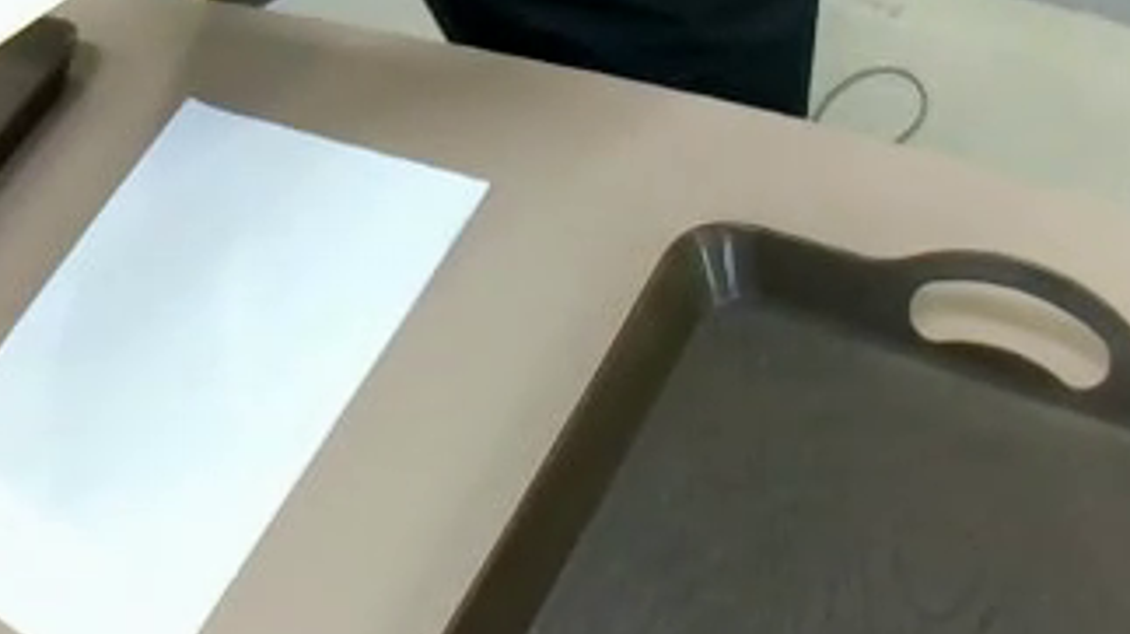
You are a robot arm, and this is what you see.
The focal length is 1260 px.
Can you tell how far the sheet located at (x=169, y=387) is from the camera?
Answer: 60.3 cm.
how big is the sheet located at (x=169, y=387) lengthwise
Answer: 29.4 cm.
